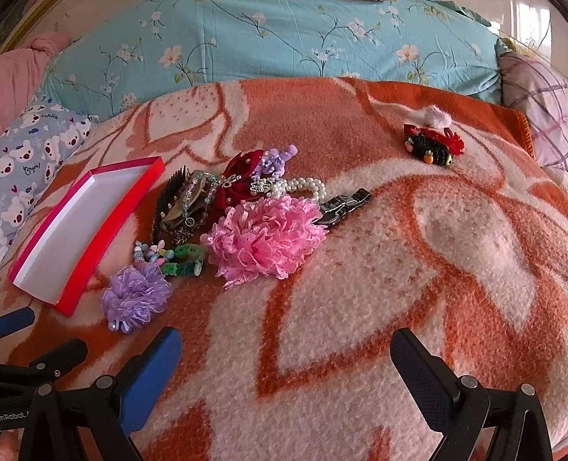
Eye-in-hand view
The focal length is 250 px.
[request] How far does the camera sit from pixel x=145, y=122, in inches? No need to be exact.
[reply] Approximately 20 in.
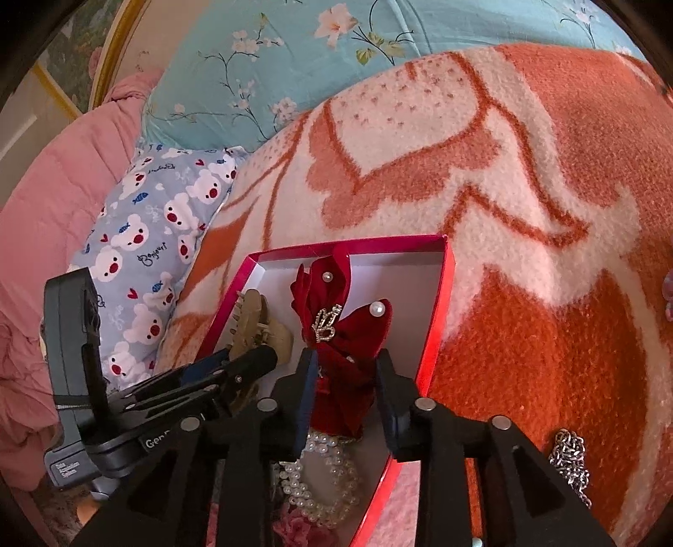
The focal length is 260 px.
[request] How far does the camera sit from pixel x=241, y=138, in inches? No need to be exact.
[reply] Approximately 17 in.
